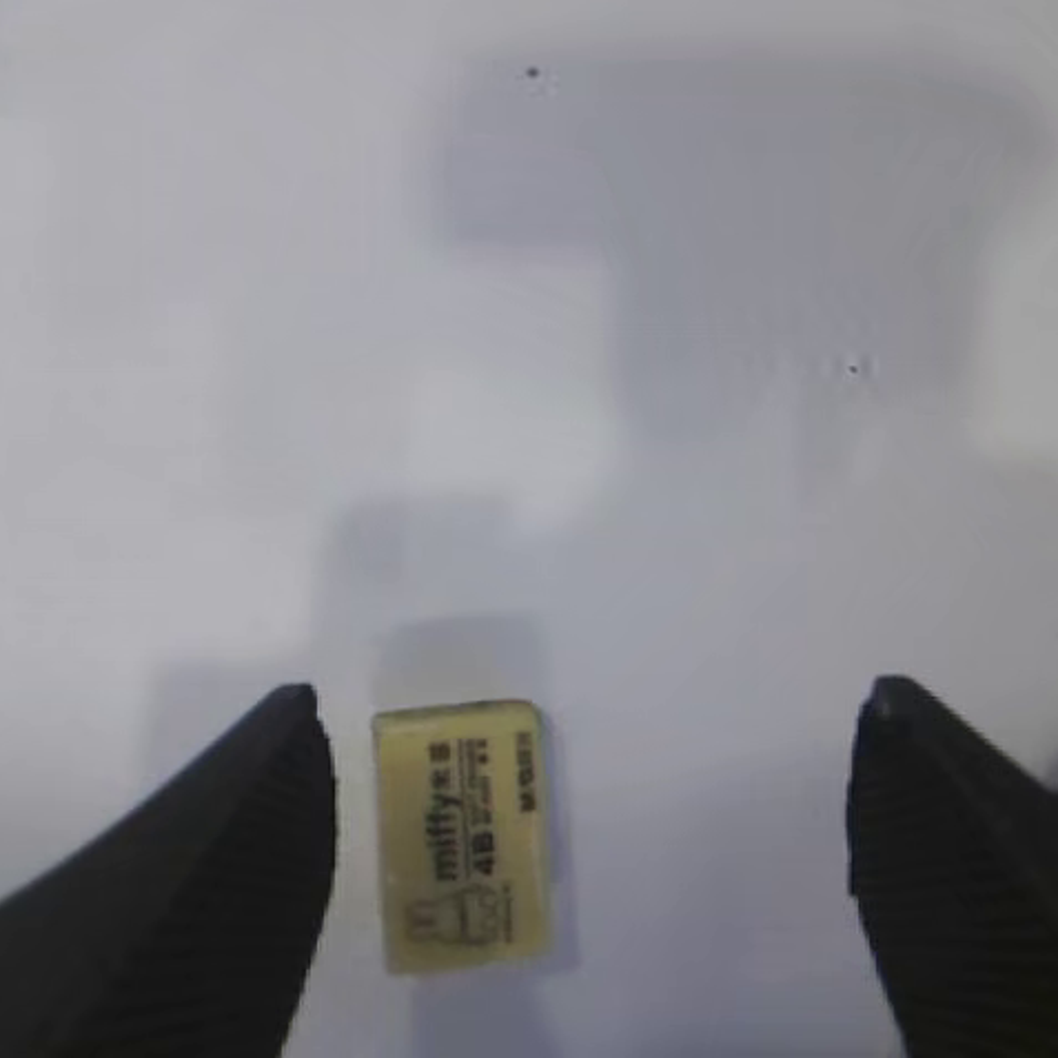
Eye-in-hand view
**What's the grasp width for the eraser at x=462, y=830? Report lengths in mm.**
22mm.

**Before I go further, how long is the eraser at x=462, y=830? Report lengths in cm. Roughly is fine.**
3cm.

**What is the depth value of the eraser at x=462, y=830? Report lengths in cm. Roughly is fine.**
14cm.

